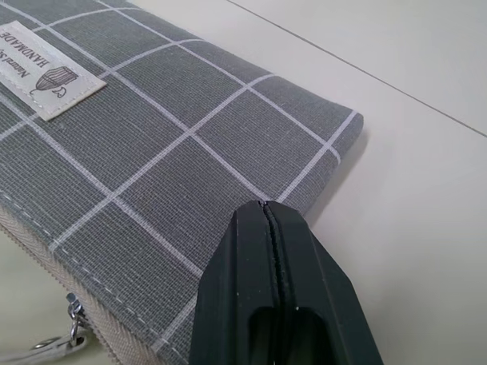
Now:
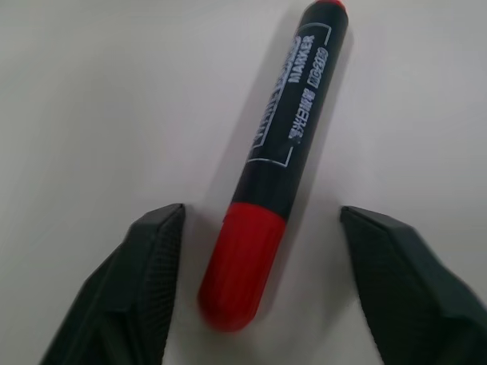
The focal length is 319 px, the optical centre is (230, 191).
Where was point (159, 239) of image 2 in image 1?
on the gripper
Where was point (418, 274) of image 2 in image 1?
on the gripper
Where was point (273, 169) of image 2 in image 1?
moved
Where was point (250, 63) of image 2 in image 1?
out of view
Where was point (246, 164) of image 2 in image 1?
out of view
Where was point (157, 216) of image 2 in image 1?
on the gripper
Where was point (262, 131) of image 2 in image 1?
out of view
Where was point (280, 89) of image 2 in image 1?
out of view
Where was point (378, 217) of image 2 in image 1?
on the gripper
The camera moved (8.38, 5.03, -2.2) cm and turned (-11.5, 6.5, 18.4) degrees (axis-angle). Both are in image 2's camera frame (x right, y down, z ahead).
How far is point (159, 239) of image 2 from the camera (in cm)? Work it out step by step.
In image 1: it moves with the camera, so can't triangulate
Depth ≈ 7.4 cm
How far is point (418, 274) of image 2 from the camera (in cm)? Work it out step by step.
In image 1: it moves with the camera, so can't triangulate
Depth ≈ 6.2 cm
